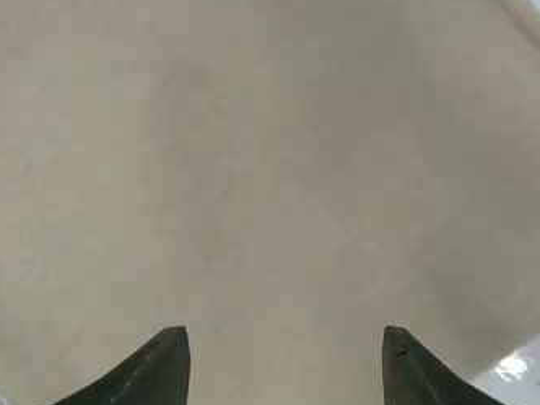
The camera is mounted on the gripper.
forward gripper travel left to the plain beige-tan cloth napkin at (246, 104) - 0.107 m
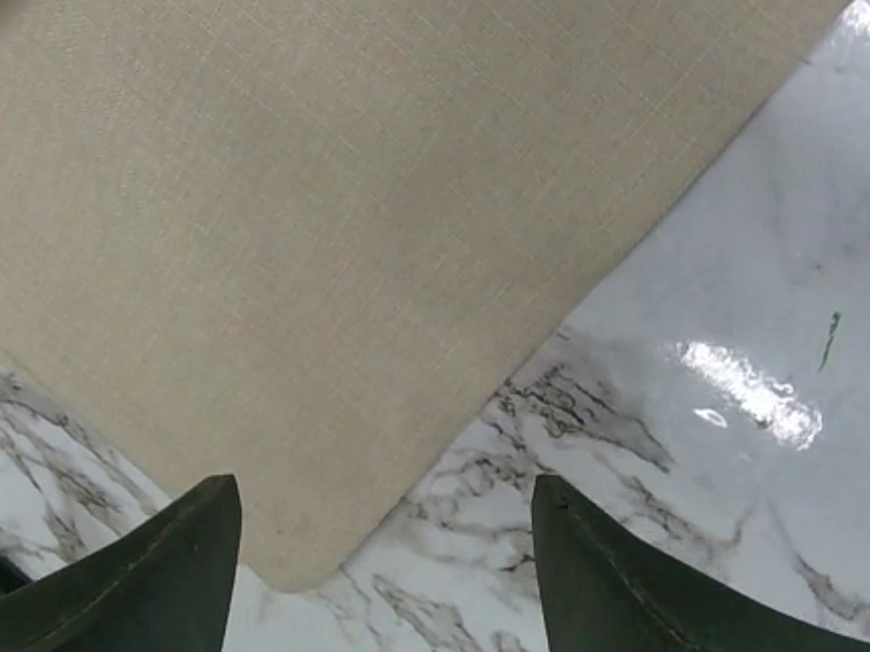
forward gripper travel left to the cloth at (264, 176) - 0.092 m
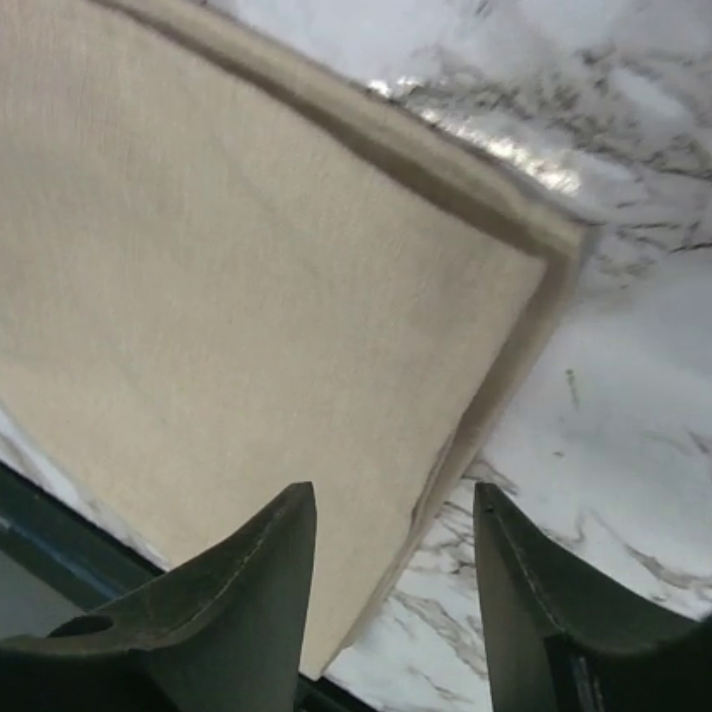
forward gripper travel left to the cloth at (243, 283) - 0.107 m
